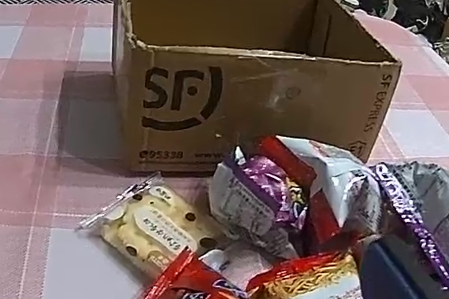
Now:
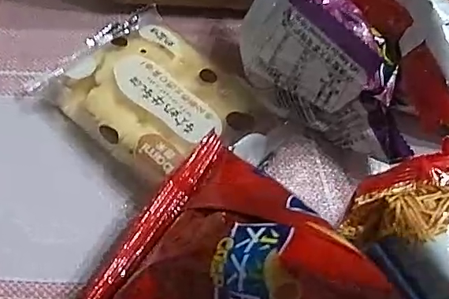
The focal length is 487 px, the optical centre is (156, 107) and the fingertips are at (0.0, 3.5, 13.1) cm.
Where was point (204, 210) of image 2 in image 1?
[176, 288]
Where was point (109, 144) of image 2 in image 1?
[131, 256]
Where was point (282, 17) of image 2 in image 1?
[229, 182]
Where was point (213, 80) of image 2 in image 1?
[193, 219]
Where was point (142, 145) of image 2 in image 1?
[150, 257]
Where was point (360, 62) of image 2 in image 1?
[271, 206]
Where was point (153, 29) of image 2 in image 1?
[158, 189]
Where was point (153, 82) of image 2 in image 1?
[157, 221]
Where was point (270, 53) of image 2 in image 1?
[223, 203]
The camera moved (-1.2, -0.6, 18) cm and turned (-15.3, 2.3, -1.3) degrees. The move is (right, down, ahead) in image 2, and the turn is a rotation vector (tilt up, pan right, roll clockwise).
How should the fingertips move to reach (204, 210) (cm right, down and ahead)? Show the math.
Same point in image 1: (176, 288)
Lens distortion: too large to triangulate
Depth by eye ~ 13.1 cm
Right of the camera = (x - centre x) * depth / focal length = (204 - 156) * 13.1 / 487 = 1.3 cm
Down from the camera = (y - centre y) * depth / focal length = (210 - 107) * 13.1 / 487 = 2.8 cm
Offset = (right, down, depth) - fingertips = (1.3, 2.8, 13.1) - (0.0, 3.5, 13.1) = (1.3, -0.7, 0.0) cm
Is that point where the fingertips would close? yes
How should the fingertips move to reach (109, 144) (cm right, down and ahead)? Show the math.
Same point in image 1: (131, 256)
Lens distortion: too large to triangulate
Depth by eye ~ 18.2 cm
Right of the camera = (x - centre x) * depth / focal length = (109 - 156) * 18.2 / 487 = -1.8 cm
Down from the camera = (y - centre y) * depth / focal length = (144 - 107) * 18.2 / 487 = 1.4 cm
Offset = (right, down, depth) - fingertips = (-1.8, 1.4, 18.2) - (0.0, 3.5, 13.1) = (-1.8, -2.1, 5.1) cm
Is that point where the fingertips would close? no
